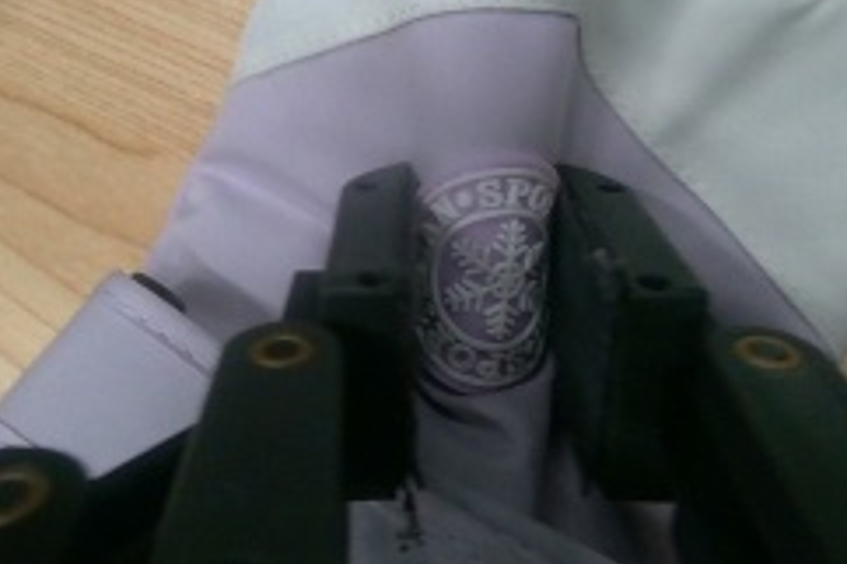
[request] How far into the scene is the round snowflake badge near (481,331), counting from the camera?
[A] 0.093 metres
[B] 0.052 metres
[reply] [A]
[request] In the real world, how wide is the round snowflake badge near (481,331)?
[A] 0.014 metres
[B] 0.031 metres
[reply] [A]
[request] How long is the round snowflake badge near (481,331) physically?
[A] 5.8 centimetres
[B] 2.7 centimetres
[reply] [B]
